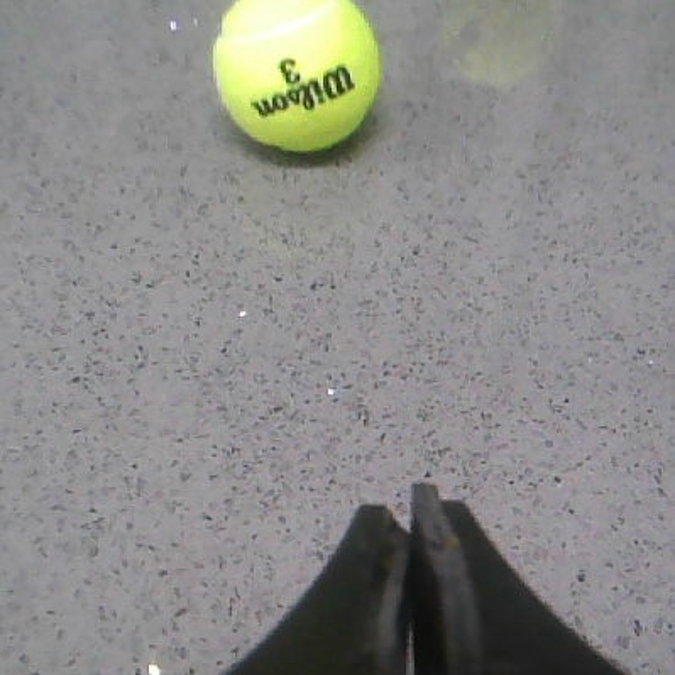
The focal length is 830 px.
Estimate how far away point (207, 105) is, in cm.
39.2
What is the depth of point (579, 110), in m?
0.401
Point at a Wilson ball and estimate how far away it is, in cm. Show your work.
Pixel: (295, 63)
Opposite edges: (214, 76), (379, 76)
Apparent size = 379 - 214 = 165 px
Real size ≈ 6.8 cm
Distance from the camera = focal length · real size / apparent size = 830 · 6.8 / 165 = 34.2 cm
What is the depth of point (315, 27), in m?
0.327
